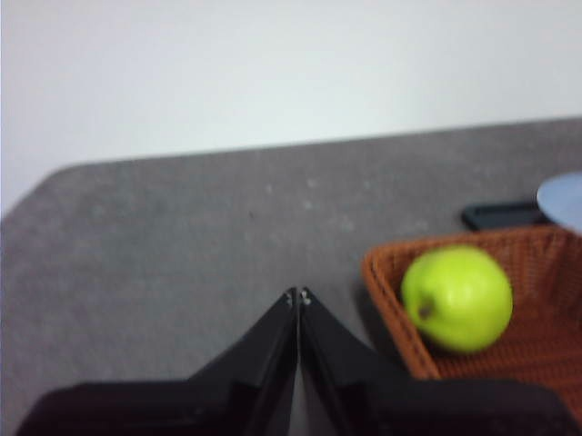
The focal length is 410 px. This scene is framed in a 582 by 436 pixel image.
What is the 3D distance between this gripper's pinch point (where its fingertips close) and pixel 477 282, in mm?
183

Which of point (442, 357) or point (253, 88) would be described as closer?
point (442, 357)

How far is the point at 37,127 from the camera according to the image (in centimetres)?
70.3

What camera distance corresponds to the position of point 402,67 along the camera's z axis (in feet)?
2.46

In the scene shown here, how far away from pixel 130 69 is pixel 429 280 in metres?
0.61

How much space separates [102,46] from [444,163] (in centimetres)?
57.5

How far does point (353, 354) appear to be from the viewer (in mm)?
88

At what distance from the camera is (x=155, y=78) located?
695 millimetres

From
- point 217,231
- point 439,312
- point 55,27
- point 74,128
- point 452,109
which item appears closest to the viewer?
point 439,312

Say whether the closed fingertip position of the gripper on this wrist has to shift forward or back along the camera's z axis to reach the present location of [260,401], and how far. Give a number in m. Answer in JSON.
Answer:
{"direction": "back", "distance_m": 0.059}

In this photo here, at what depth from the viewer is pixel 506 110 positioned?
2.705 ft

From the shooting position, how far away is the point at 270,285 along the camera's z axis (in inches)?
15.98

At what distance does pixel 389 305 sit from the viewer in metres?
0.28

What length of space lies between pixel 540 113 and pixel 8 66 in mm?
967

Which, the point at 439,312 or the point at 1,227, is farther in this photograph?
the point at 1,227

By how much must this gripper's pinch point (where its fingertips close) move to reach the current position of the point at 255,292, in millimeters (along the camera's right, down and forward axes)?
(-40, 44, 266)

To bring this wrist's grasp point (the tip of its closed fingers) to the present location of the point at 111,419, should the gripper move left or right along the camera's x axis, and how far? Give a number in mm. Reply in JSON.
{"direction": "left", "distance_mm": 23}

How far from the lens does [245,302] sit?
0.39 m

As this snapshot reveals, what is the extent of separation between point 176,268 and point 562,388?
35.1cm

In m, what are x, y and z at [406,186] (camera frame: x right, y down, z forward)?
(0.156, -0.046, 0.592)

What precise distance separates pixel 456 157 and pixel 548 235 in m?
0.35

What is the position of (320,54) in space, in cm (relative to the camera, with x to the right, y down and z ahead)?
(3.9, -28.4, 71.8)

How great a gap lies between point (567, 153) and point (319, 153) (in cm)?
40.4

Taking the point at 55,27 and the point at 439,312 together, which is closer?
the point at 439,312

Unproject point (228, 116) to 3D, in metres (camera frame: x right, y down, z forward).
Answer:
(-0.125, -0.184, 0.745)

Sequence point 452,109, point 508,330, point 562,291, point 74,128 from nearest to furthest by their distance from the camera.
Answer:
point 508,330 < point 562,291 < point 74,128 < point 452,109

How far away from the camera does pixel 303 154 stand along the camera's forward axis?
732 mm
